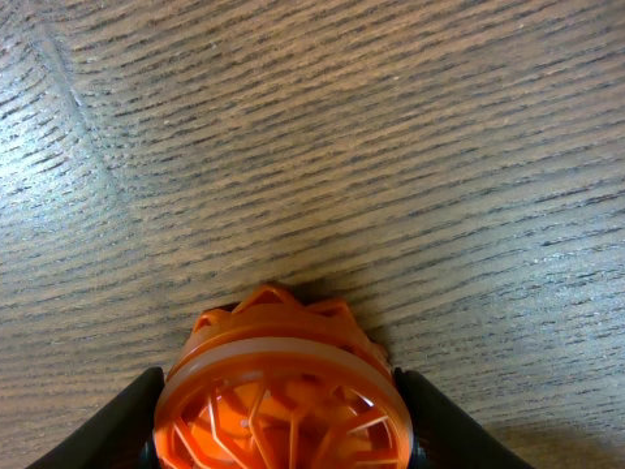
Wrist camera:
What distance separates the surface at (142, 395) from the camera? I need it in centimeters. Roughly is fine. 8 centimeters
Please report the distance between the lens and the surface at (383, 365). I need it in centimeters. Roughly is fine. 8 centimeters
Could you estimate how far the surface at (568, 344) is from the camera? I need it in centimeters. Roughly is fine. 10 centimeters
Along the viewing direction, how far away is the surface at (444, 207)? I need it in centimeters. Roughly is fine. 9 centimeters
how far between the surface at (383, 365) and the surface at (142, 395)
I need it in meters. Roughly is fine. 0.05 meters
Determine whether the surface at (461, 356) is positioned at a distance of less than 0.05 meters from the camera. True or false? False
